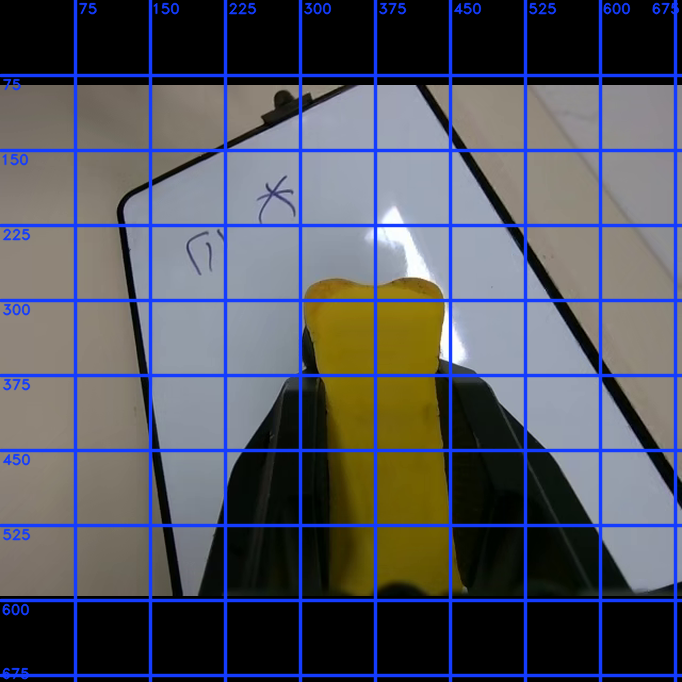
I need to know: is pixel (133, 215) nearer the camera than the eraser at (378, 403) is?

Nope

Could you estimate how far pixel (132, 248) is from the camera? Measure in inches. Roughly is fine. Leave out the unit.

10

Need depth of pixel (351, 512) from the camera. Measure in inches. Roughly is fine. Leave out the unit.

3

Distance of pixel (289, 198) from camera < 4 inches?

Nope

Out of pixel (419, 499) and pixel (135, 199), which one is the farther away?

pixel (135, 199)

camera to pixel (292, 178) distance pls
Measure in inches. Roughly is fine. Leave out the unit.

9

